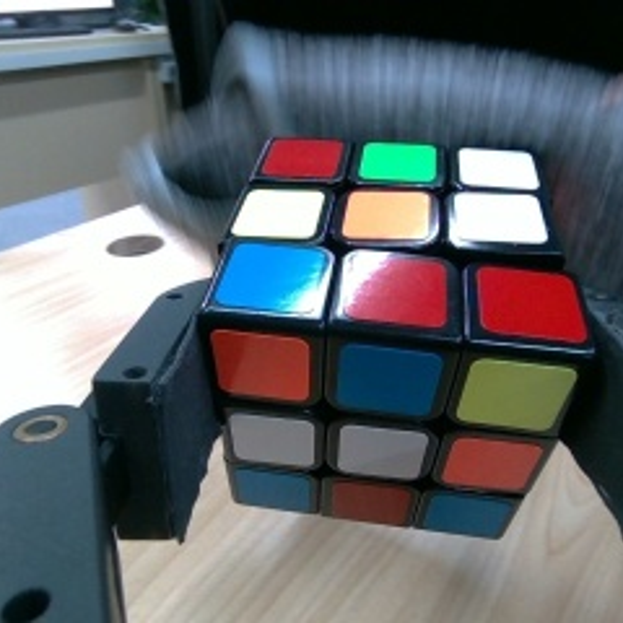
the scrambled puzzle cube estimated length: 9 cm.
the scrambled puzzle cube real width: 6 cm.
depth of the scrambled puzzle cube: 8 cm.
